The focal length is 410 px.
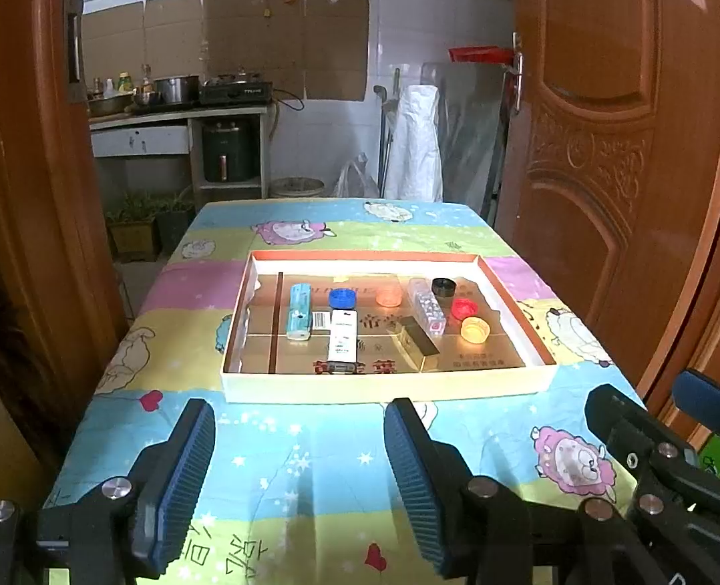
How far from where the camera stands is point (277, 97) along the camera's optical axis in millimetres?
1986

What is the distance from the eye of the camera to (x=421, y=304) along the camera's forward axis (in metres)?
0.429

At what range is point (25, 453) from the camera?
207mm

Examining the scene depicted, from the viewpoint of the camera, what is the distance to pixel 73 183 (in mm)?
271

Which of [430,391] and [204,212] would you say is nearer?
[430,391]

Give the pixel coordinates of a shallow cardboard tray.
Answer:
(387,389)

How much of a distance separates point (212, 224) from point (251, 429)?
1.476 ft

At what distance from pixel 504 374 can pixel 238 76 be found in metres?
1.741

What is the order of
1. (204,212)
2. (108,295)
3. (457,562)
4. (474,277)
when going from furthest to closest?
1. (204,212)
2. (474,277)
3. (108,295)
4. (457,562)

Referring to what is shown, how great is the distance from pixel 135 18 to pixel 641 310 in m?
2.505

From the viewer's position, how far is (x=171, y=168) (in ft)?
5.854

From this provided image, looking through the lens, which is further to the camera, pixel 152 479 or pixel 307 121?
pixel 307 121

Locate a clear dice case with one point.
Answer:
(425, 306)

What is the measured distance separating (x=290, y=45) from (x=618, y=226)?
6.149ft

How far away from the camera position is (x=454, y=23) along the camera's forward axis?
191.9 cm

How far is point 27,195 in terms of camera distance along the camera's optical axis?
0.221 metres

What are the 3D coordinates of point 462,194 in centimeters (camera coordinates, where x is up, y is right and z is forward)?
(41.8, 44.9, 170.5)

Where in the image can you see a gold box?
(418, 342)

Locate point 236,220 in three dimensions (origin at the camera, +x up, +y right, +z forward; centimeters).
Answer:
(12.4, -20.9, 67.1)

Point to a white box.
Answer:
(341, 340)

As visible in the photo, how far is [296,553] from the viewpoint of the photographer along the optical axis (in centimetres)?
21.3

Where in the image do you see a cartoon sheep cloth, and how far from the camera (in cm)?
[306,503], 24.7 cm

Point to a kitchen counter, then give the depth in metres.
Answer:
[177, 115], 1.498 metres
